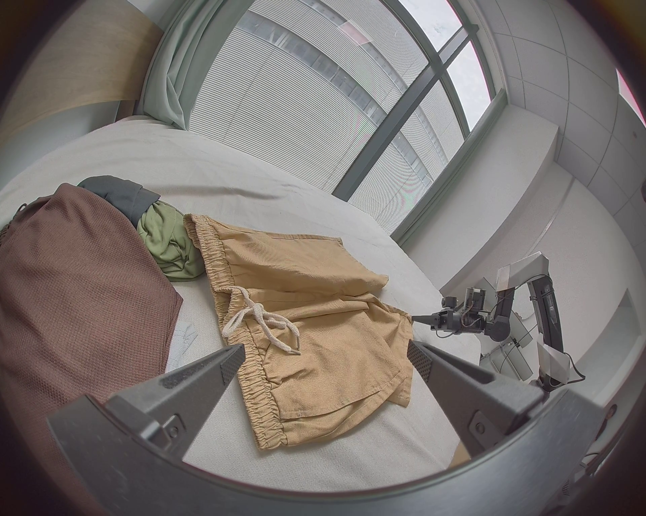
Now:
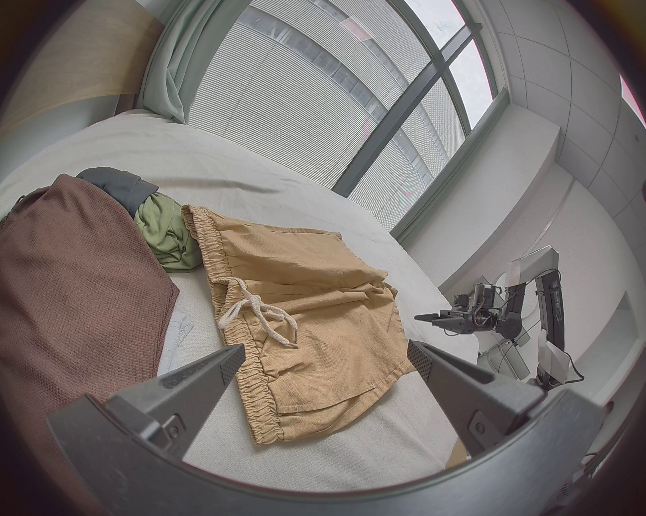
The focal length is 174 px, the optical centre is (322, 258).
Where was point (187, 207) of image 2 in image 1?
[189, 216]
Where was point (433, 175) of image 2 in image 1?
[433, 178]
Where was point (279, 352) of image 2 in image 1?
[281, 359]
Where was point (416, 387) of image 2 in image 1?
[418, 392]
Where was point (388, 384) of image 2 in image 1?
[393, 387]
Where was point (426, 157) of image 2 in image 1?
[425, 159]
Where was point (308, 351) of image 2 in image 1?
[310, 357]
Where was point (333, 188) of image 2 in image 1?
[333, 193]
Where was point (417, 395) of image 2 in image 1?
[419, 399]
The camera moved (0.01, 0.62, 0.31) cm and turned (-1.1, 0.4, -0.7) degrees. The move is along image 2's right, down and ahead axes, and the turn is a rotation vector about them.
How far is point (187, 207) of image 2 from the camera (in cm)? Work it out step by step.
Match in image 1: (189, 216)
Lens distortion: too large to triangulate
Depth by eye ≈ 20.7 cm
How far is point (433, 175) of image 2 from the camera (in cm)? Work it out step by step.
Match in image 1: (433, 178)
Lens distortion: too large to triangulate
Depth by eye ≈ 172.4 cm
